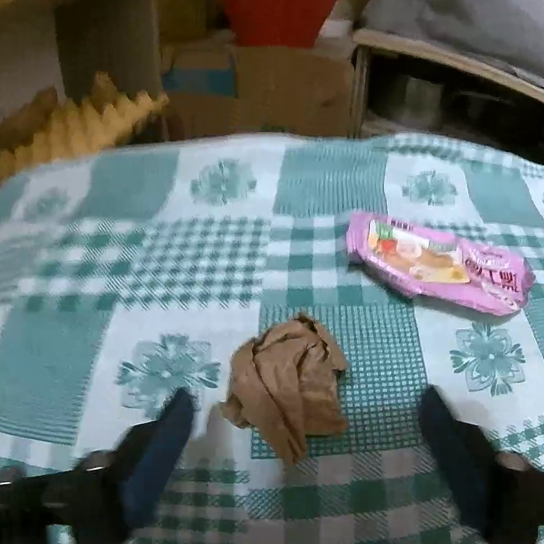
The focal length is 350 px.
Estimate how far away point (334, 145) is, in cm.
25.7
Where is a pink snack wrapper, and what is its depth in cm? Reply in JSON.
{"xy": [439, 262], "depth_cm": 18.2}
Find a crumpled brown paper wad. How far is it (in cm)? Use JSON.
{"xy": [287, 381], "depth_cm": 11.5}
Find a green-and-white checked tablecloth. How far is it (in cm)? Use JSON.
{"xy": [332, 533], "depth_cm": 10.7}
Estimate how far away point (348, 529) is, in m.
0.109
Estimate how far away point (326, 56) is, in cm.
43.6
